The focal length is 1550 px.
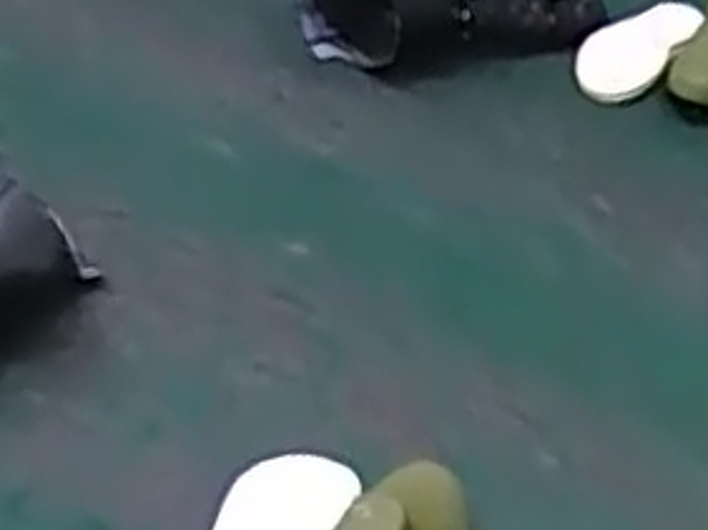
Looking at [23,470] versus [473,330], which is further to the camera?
[473,330]

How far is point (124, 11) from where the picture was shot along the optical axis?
1121mm

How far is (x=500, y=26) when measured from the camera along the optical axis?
1.09 m

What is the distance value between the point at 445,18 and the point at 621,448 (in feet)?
1.16

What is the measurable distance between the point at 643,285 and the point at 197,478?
320 millimetres

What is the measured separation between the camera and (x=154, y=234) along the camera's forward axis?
915 mm

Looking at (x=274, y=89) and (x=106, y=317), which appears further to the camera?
(x=274, y=89)

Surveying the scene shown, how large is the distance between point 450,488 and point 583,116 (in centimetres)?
39.2

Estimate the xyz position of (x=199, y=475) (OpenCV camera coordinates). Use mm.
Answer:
(-78, 106, 779)

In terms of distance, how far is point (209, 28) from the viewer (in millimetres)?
1094

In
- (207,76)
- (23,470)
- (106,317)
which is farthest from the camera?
(207,76)

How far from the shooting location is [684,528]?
819 mm

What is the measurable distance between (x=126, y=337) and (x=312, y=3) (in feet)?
1.08

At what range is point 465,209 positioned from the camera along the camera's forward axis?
96.6 centimetres

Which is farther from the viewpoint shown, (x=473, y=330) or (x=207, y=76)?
(x=207, y=76)

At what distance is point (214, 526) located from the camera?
0.75 metres

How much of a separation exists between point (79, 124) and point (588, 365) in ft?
1.15

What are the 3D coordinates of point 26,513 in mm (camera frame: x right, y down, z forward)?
(-160, 122, 751)

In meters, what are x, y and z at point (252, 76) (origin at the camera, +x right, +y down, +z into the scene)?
(-0.069, -0.127, 1.044)

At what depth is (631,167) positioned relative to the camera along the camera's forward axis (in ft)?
3.44

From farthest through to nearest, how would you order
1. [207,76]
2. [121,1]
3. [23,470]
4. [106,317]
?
1. [121,1]
2. [207,76]
3. [106,317]
4. [23,470]

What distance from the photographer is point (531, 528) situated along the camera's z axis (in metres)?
0.79

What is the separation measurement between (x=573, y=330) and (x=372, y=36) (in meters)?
0.28
